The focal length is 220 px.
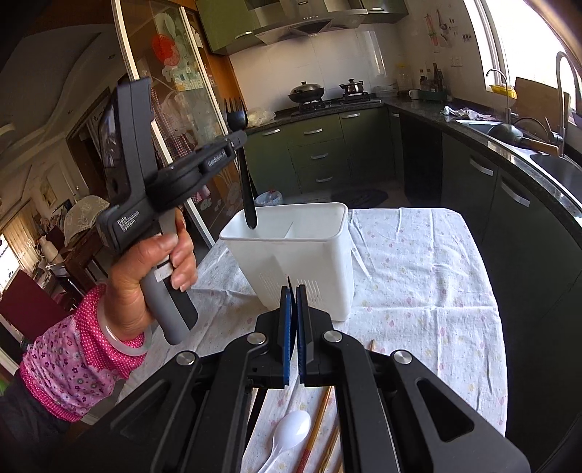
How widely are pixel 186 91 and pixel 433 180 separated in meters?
1.60

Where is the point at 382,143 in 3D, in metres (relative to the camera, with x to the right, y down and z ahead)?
(0.766, -0.795, 1.601)

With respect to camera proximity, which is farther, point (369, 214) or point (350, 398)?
point (369, 214)

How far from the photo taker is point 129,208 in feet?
0.36

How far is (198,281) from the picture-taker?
0.46m

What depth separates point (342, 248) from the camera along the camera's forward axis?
0.21 meters

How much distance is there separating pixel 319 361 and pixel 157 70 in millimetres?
1493

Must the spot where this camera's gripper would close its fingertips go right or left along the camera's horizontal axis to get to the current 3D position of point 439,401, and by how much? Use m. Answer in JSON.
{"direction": "right", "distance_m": 0.045}

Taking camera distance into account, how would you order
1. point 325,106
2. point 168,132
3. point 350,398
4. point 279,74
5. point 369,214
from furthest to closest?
point 279,74
point 325,106
point 168,132
point 369,214
point 350,398

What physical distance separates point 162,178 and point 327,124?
5.713ft

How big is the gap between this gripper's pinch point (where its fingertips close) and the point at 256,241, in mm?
114

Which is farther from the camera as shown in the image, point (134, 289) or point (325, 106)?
point (325, 106)

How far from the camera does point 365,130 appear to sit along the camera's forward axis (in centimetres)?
156.4

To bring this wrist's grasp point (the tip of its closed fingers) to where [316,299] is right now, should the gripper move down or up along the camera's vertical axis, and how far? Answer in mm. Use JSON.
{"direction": "down", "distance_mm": 38}

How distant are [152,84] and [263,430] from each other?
143.9 cm

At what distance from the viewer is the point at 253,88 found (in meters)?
1.88

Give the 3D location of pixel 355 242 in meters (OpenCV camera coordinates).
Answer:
(0.127, 0.003, 0.419)

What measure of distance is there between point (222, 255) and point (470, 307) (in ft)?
1.66

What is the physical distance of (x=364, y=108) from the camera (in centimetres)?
144.8

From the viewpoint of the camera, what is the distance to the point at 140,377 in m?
0.28

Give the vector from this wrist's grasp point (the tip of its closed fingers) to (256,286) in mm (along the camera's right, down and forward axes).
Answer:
(-47, 28, 177)

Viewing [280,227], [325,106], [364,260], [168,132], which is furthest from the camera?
[325,106]

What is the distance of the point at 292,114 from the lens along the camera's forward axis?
170.4cm

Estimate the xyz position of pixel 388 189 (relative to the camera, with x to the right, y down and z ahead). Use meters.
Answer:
(0.881, -0.455, 1.817)

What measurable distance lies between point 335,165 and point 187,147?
119.0 cm

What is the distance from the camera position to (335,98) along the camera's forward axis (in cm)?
182.5

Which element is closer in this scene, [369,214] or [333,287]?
[333,287]
